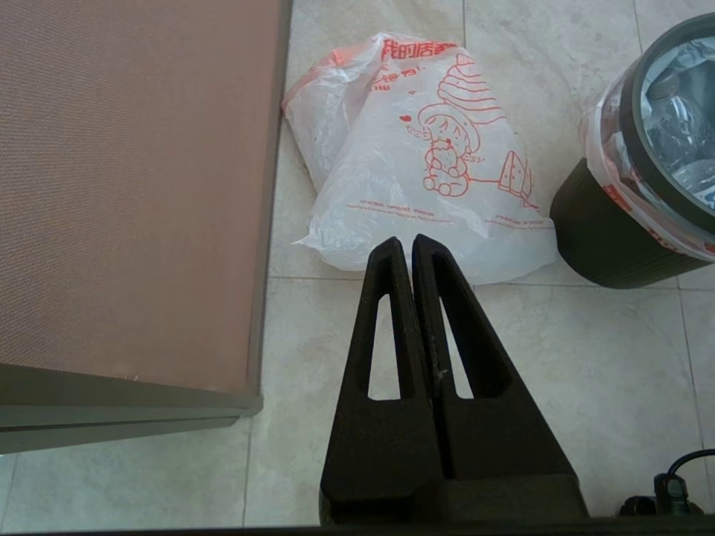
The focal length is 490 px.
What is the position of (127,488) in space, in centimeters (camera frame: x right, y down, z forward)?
(-29.5, 28.4, 62.6)

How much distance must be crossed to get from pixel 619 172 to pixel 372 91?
365 millimetres

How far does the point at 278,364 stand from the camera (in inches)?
26.35

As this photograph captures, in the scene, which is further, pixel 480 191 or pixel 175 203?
pixel 480 191

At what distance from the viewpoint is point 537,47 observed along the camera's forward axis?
87.0 centimetres

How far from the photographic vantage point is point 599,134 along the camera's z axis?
0.491 meters

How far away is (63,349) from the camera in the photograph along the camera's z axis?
0.797 ft

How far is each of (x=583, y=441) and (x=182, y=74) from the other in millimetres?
645

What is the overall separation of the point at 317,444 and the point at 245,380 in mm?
137

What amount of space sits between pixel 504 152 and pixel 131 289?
0.544 metres

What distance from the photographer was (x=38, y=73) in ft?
0.729

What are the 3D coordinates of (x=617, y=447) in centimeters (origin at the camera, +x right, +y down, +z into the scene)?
(35.2, 24.3, 64.9)

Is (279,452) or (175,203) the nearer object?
(175,203)

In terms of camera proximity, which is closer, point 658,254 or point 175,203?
point 175,203

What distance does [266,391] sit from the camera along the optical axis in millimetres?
657

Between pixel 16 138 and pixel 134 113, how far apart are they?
4.02 inches

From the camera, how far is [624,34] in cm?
88.4

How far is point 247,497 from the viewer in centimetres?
62.1

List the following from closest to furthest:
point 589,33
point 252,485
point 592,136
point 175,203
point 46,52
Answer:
1. point 46,52
2. point 175,203
3. point 592,136
4. point 252,485
5. point 589,33

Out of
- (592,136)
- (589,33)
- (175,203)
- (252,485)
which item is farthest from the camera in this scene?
(589,33)

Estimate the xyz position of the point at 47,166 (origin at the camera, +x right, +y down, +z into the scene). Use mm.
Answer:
(-143, -47, 227)

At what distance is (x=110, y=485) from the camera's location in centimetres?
62.8

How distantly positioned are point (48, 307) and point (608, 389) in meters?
0.677
